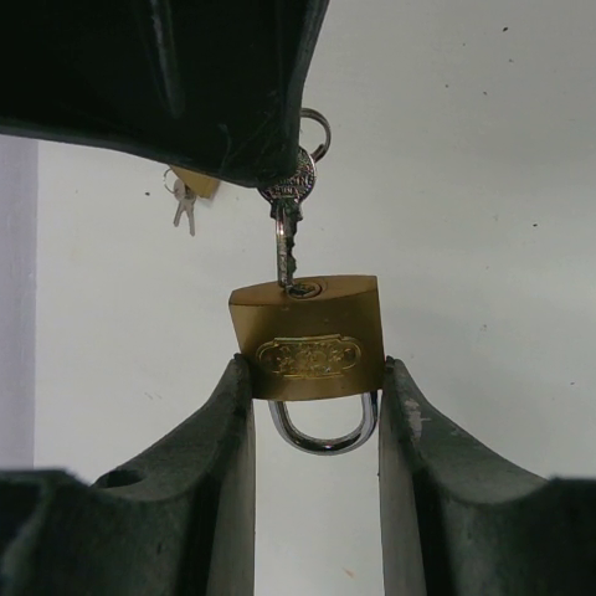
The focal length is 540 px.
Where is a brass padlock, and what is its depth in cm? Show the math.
Pixel: (308, 332)
Opposite edges: (240, 345), (382, 331)
Span in the image = √((382 - 240)² + (345 - 331)²) = 143 px
Physical span ≈ 3.6 cm
Distance from the camera = focal length × physical span / span in the image = 540 × 3.6 / 143 = 13.6 cm
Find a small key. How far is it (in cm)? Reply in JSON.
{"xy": [184, 195], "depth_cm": 46.1}
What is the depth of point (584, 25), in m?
0.270
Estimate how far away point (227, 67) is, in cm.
9.0
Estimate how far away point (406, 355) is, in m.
0.354
